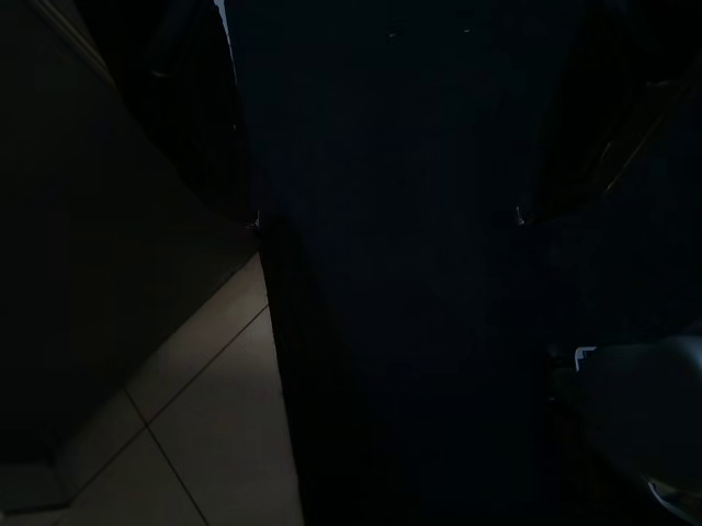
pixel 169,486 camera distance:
24.7 inches
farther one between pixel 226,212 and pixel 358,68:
pixel 358,68
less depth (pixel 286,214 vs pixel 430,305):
pixel 430,305
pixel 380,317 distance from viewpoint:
24.9 inches
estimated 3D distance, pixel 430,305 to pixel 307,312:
7.3 inches
